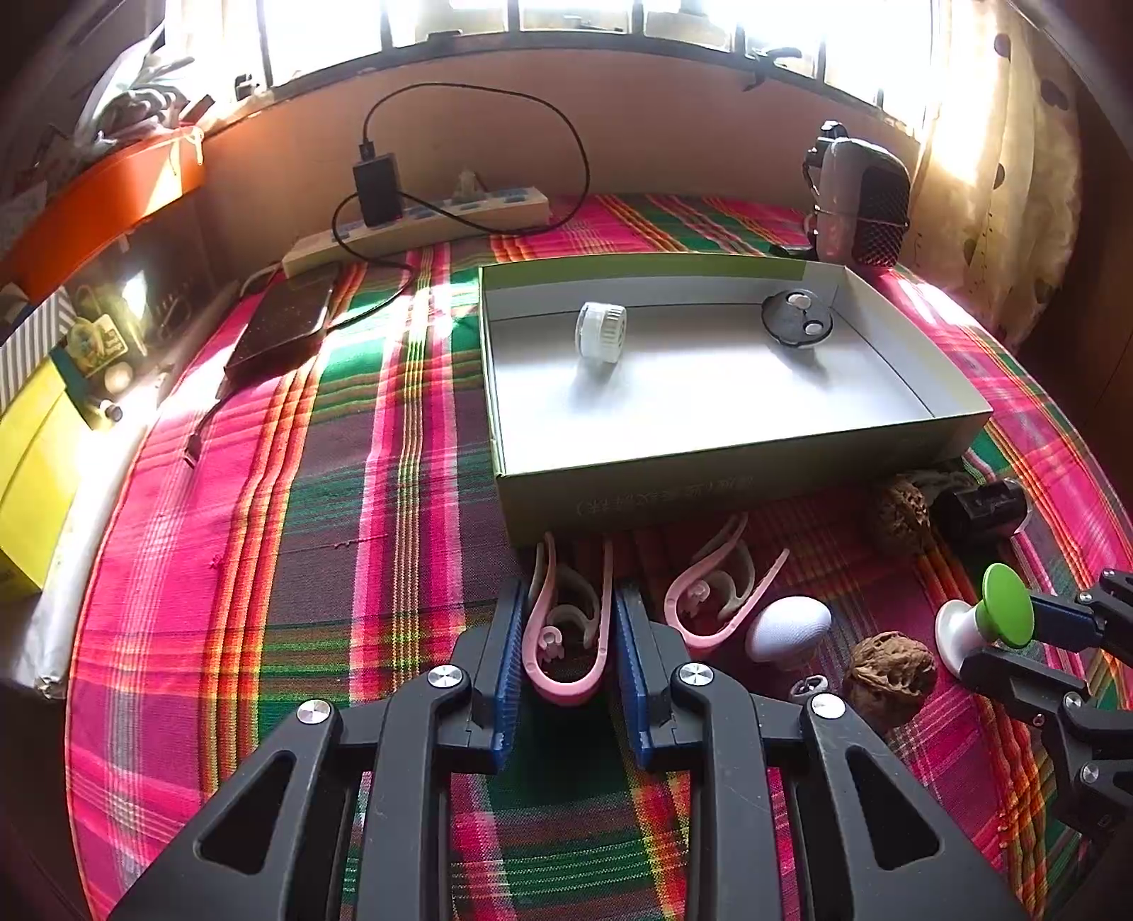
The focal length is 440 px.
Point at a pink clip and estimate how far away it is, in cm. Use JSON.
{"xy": [540, 637], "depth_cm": 10.9}
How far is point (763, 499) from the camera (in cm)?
14.4
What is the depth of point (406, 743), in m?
0.059
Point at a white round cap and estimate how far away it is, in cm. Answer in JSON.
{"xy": [600, 331], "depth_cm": 18.1}
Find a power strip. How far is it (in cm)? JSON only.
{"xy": [513, 209], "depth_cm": 33.0}
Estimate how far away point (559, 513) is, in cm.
12.7
